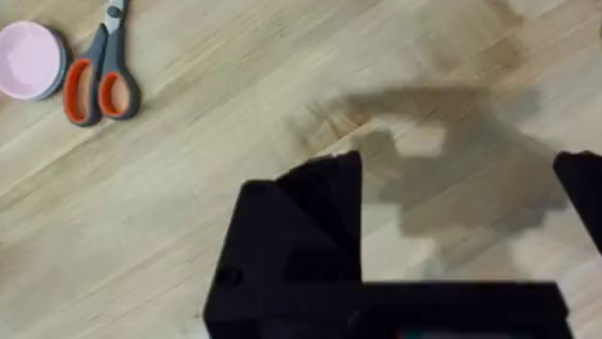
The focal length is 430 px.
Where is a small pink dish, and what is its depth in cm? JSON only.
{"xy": [25, 58], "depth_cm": 44.2}
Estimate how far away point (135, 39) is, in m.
0.440
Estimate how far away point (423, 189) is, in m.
0.399
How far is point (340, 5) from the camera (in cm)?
41.3
